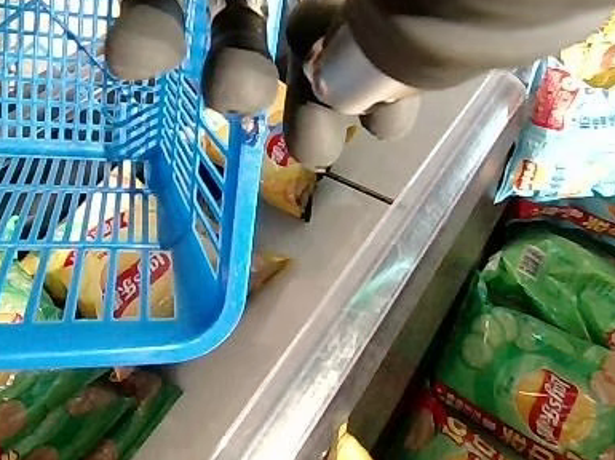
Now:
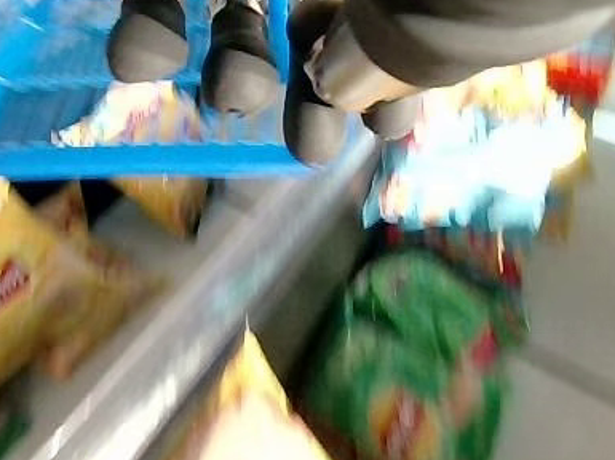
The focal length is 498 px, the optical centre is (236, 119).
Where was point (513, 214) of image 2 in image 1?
out of view
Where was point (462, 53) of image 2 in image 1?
on the gripper
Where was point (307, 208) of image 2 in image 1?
[444, 185]
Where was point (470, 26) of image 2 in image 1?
on the gripper
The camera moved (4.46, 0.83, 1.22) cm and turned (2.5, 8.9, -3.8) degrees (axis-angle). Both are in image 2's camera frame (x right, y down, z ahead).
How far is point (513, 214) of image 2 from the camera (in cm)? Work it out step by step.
In image 1: out of view, so can't triangulate
Depth ≈ 56.6 cm
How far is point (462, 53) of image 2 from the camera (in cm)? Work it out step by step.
In image 1: it moves with the camera, so can't triangulate
Depth ≈ 7.0 cm
